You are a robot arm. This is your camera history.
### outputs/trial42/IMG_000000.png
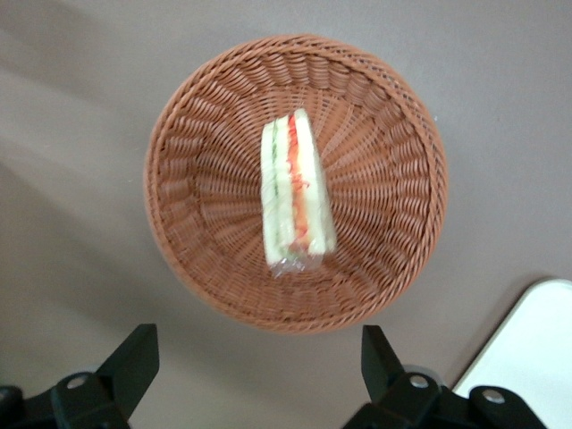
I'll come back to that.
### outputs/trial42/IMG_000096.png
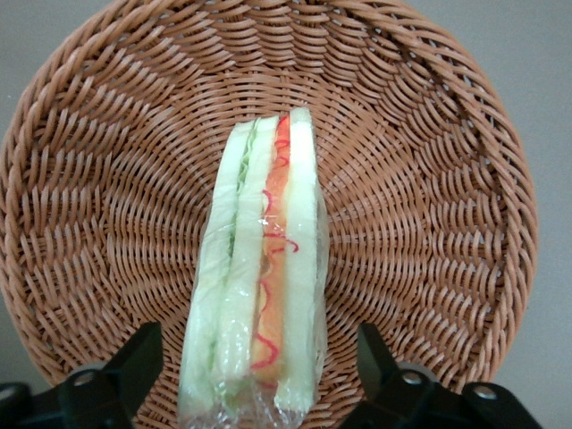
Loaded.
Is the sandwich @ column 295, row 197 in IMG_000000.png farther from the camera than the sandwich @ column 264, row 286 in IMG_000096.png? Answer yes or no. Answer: Yes.
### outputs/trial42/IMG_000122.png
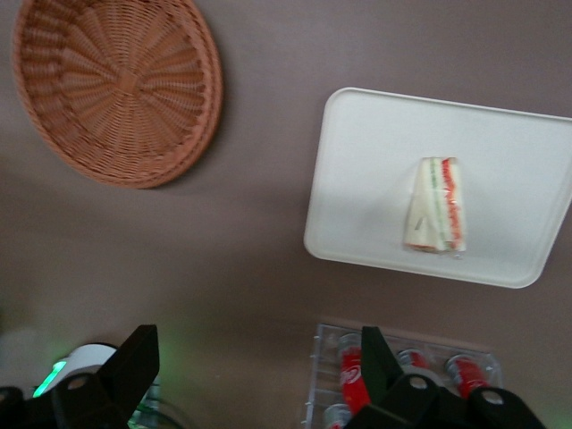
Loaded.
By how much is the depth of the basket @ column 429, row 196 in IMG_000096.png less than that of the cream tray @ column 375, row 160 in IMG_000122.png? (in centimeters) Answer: 30.1 cm.
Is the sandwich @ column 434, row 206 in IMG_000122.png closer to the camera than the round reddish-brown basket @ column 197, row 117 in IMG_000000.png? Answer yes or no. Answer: No.
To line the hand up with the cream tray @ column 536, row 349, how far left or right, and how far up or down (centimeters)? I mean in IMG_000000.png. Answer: Right by 31.0 cm, down by 14.2 cm.
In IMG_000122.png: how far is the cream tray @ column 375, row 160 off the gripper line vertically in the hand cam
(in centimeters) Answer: Up by 8.0 cm.
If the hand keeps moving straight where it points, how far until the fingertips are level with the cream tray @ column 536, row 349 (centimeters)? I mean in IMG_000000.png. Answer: 22.6 cm.
